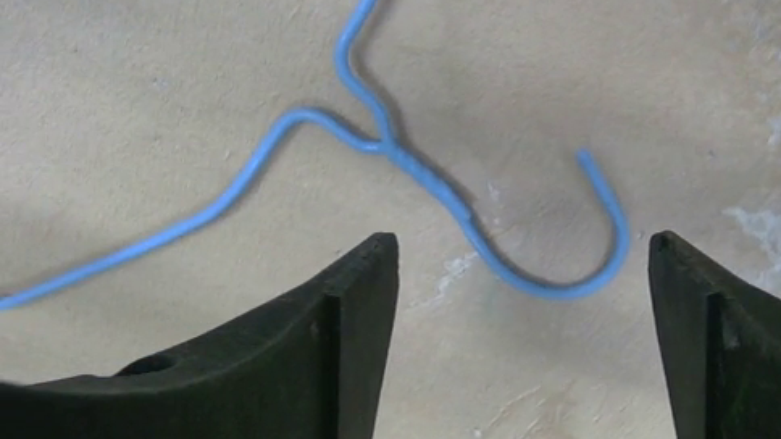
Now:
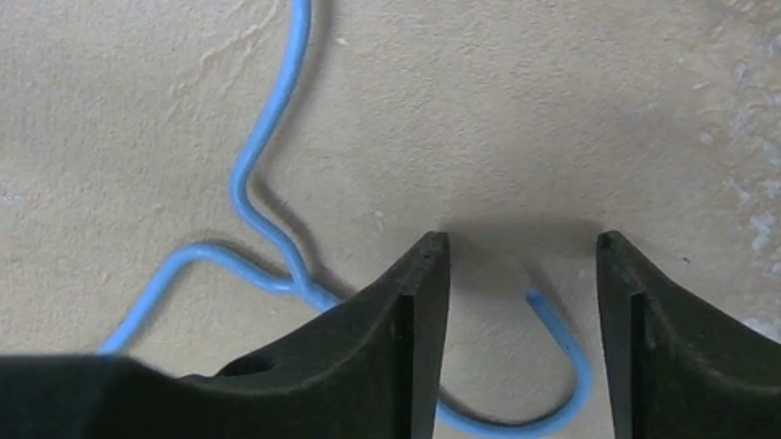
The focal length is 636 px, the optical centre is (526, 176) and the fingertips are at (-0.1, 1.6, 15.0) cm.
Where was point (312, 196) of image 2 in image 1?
[402, 88]
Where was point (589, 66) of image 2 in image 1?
out of view
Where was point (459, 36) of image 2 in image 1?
out of view
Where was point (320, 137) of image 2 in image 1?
[412, 37]
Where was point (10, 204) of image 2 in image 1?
[158, 89]
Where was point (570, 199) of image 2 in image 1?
[616, 95]
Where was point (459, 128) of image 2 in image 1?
[526, 31]
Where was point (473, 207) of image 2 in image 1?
[535, 100]
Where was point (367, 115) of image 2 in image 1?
[452, 18]
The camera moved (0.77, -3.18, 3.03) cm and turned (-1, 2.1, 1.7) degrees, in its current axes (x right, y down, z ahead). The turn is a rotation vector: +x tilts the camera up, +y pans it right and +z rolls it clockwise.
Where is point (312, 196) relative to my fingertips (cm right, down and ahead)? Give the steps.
Match in image 1: (402, 88)
Lens distortion: small
With the camera's turn undone = (402, 88) rotated by (1, -2.1, -1.7) degrees = (375, 80)
Parallax in y = 80 - 196 = -116 px
Pixels from centre = 80 - 176 = -96 px
Depth = (focal length * move down - pixels from centre * move ahead) / parallax = (636 * (-3.18) - (-96) * 3.03) / (-116) = (-2022.48 - (-290.88)) / (-116) = -1731.6 / (-116) = 14.9 cm
Right of the camera = (x - centre x) * depth / focal length = (312 - 526) * 14.9 / 636 = -5.0 cm
Down from the camera = (y - centre y) * depth / focal length = (196 - 176) * 14.9 / 636 = 0.5 cm
Offset = (right, down, depth) - fingertips = (-5.0, 0.5, 14.9) - (-0.1, 1.6, 15.0) = (-4.9, -1.1, -0.1) cm
Between the fingers? maybe
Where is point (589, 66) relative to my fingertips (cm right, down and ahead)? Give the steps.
Match in image 1: out of view, so can't triangulate
Depth ~ 13.9 cm
Right of the camera = (x - centre x) * depth / focal length = (589 - 526) * 13.9 / 636 = 1.4 cm
Down from the camera = (y - centre y) * depth / focal length = (66 - 176) * 13.9 / 636 = -2.4 cm
Offset = (right, down, depth) - fingertips = (1.4, -2.4, 13.9) - (-0.1, 1.6, 15.0) = (1.5, -4.0, -1.1) cm
Between the fingers? no
